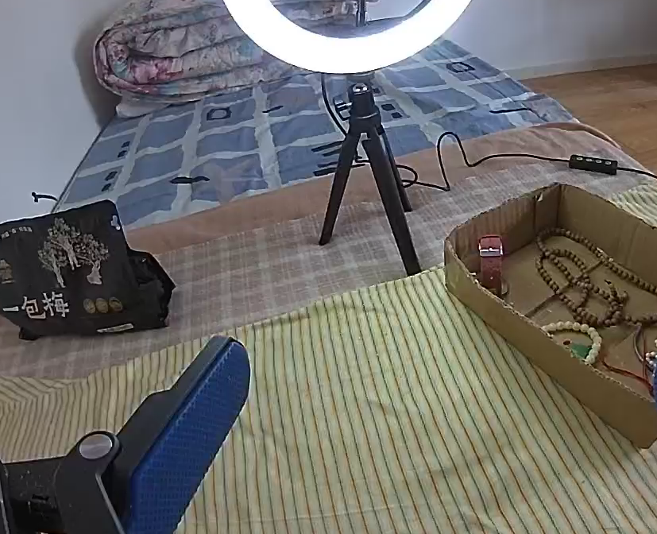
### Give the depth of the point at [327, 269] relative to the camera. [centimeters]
Close to 54.5cm.

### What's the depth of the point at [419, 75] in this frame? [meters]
Its depth is about 1.081m.

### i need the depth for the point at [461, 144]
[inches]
Maybe 28.4in.

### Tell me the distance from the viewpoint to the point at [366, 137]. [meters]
Somewhere near 0.480m.

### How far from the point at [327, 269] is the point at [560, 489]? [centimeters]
Roughly 33.5cm in a straight line.

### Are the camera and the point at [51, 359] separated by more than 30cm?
Yes.

